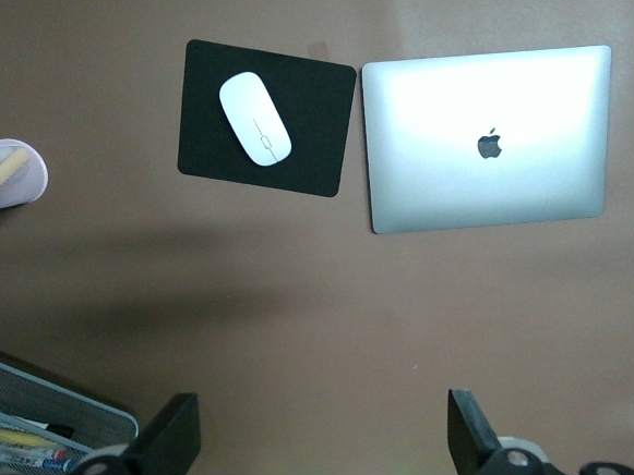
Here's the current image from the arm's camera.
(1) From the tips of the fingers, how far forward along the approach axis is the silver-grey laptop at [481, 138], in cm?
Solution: About 37.9 cm.
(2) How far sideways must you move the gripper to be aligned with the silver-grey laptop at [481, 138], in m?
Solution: Just about 0.171 m right.
